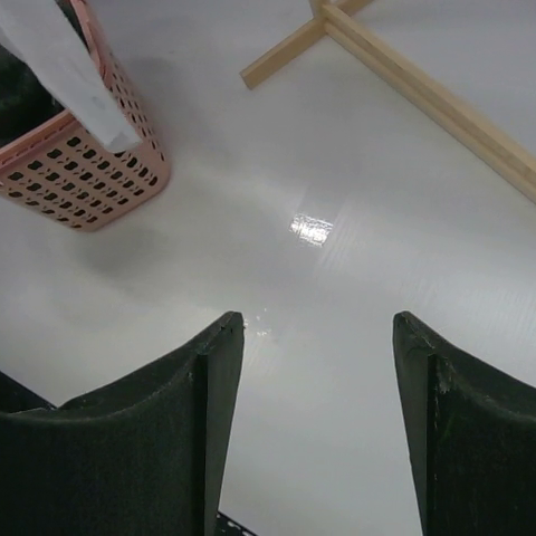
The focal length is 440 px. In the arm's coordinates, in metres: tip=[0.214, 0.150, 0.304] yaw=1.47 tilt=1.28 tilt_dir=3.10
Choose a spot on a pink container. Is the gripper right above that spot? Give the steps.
Pink container: pixel (54, 172)
Spot straight below the gripper: (387, 401)
Gap right in the image: about -0.310 m
Gap up in the image: about 0.219 m
Image right, in the arm's axes = (cos(yaw), sin(yaw)) = (cos(1.47), sin(1.47)) = (0.101, 0.995)
Image up, in the arm's axes = (-sin(yaw), cos(yaw)) = (-0.995, 0.101)
Move = gap right * image right + gap up * image up = -0.310 * (0.101, 0.995) + 0.219 * (-0.995, 0.101) = (-0.249, -0.286) m
New position = tip + move = (0.214, 0.150) + (-0.249, -0.286) = (-0.035, -0.136) m
Length of the move = sqrt((-0.249)^2 + (-0.286)^2) = 0.379 m
Lined up (within 0.02 m)? 0.379 >= 0.02, so no
